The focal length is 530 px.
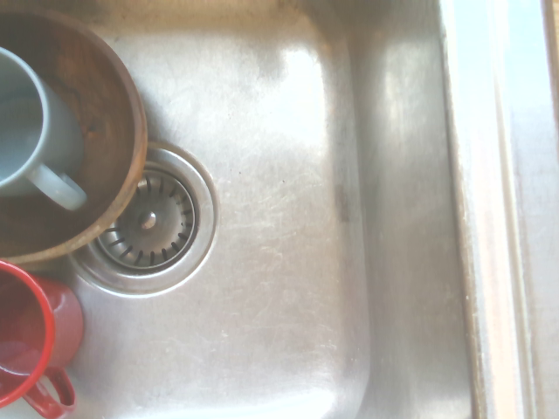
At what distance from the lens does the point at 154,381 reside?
0.378m

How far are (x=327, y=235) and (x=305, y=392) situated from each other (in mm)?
113

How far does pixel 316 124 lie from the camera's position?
0.393m

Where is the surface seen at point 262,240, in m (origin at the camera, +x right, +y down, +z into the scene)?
(-0.013, 0.026, 0.387)

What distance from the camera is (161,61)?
39.3 centimetres

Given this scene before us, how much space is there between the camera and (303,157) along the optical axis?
0.392 m

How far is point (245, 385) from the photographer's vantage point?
1.245 ft

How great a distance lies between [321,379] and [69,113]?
253 mm

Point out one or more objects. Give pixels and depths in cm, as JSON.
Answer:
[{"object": "sink", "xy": [280, 210], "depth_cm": 38.9}]

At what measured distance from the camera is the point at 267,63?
1.293 ft

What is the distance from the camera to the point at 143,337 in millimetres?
380

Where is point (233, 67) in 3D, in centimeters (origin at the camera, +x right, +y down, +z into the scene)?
(-3.5, -10.2, 39.4)

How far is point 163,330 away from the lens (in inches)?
15.00

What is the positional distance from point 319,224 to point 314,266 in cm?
3.1

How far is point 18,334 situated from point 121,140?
14.9 centimetres
